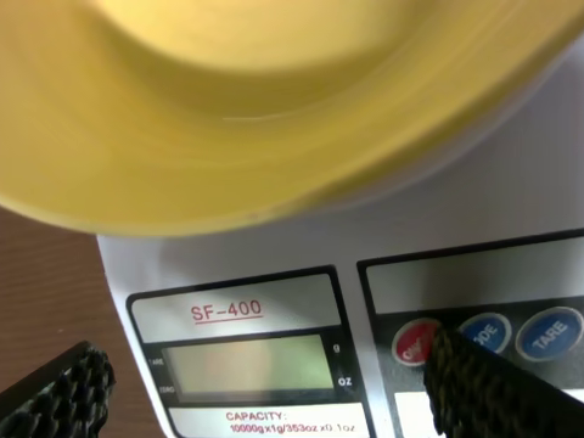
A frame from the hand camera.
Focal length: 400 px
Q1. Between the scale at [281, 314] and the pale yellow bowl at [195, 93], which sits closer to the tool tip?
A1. scale

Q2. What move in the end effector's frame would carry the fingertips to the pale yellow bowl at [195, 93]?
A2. 1.5 cm left, 5.9 cm up and 2.0 cm forward

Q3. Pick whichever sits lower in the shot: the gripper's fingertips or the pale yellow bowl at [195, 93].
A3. the gripper's fingertips

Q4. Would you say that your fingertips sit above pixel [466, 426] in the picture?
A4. yes

